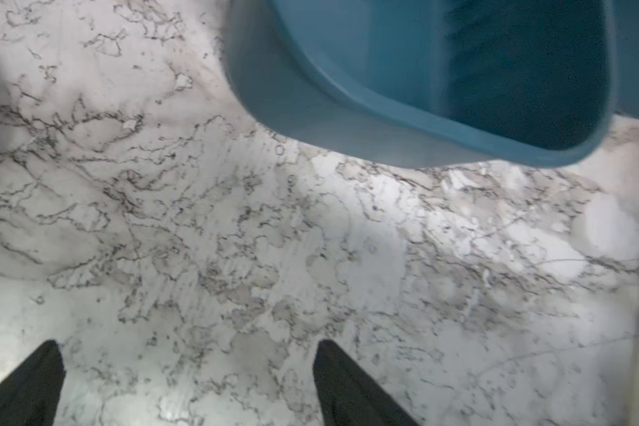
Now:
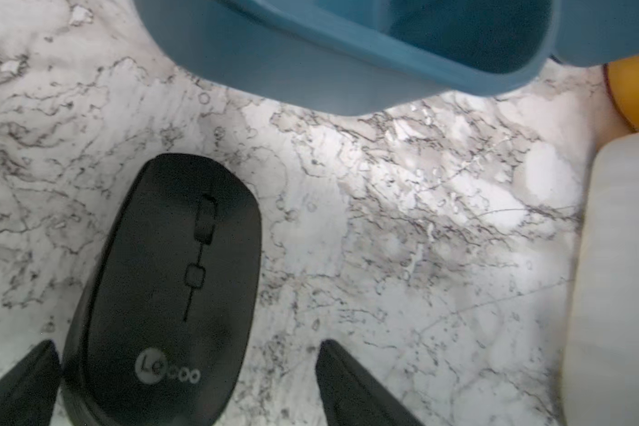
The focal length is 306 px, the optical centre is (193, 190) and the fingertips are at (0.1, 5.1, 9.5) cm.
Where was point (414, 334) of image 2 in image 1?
[471, 377]
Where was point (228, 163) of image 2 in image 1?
[299, 207]
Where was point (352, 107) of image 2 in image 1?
[411, 163]
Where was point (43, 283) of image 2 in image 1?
[149, 304]
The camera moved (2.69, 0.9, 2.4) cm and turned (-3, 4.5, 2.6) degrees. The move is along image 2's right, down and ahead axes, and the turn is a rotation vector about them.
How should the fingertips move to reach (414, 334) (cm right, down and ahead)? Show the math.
Match in image 1: (471, 377)
Lens distortion: small
Corrected for the turn = (471, 377) rotated by (3, -4.5, -2.6) degrees = (430, 334)
Shift in x = 430 - 414 = 16 px
Pixels from centre = 430 - 193 = 237 px
Depth = (focal length × move right - pixels from centre × move ahead) / shift = (306 × 2.69 - 237 × 2.4) / 16 = (823.14 - 568.8) / 16 = 254.34 / 16 = 15.9 cm
Right of the camera ≈ 11.5 cm
Down from the camera ≈ 7.0 cm
Offset = (right, down, depth) - fingertips = (11.5, 7.0, 15.9) - (0.1, 5.1, 9.5) = (11.4, 1.9, 6.4) cm
If I closed now, would that point be between the fingertips? no
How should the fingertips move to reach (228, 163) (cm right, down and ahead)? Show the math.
Match in image 1: (299, 207)
Lens distortion: small
Corrected for the turn = (299, 207) rotated by (3, -4.5, -2.6) degrees = (273, 187)
Shift in x = 273 - 228 = 45 px
Pixels from centre = 273 - 193 = 80 px
Depth = (focal length × move right - pixels from centre × move ahead) / shift = (306 × 2.69 - 80 × 2.4) / 45 = (823.14 - 192) / 45 = 631.14 / 45 = 14.0 cm
Right of the camera = (x - centre x) × depth / focal length = (228 - 193) × 14.0 / 306 = 1.6 cm
Down from the camera = (y - centre y) × depth / focal length = (163 - 190) × 14.0 / 306 = -1.2 cm
Offset = (right, down, depth) - fingertips = (1.6, -1.2, 14.0) - (0.1, 5.1, 9.5) = (1.5, -6.3, 4.5) cm
If I closed now, would that point be between the fingertips? no
